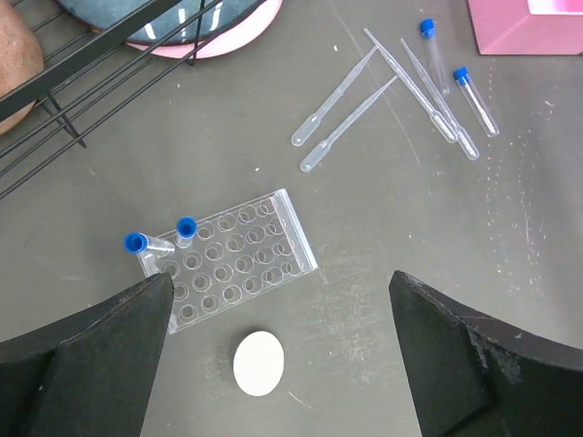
pointing line of jaws within 50 mm of the blue cap at pixel [134, 242]
(yes/no)
=> No.
Left or right: where is the pink bin at pixel [510, 26] relative to the jaws?
=> Right, that's it.
How far ahead of your fingertips is the pink bin at pixel [510, 26], counting only the way the gripper faces? Answer in mm.
=> Roughly 338 mm ahead of the tips.
